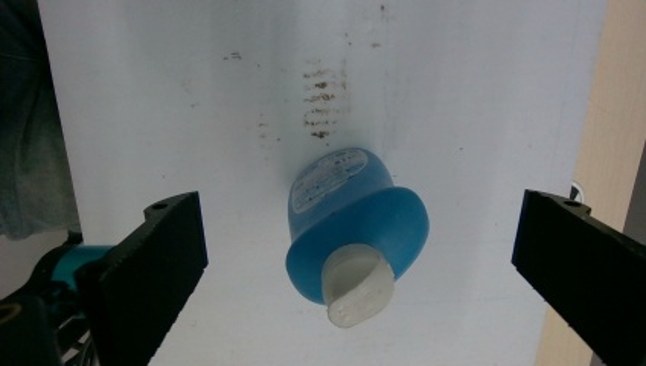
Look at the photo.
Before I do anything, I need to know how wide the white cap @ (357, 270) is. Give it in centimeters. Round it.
approximately 3 centimeters

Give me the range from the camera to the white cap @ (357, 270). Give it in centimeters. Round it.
approximately 14 centimeters

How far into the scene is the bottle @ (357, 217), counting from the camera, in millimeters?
approximately 168 millimeters

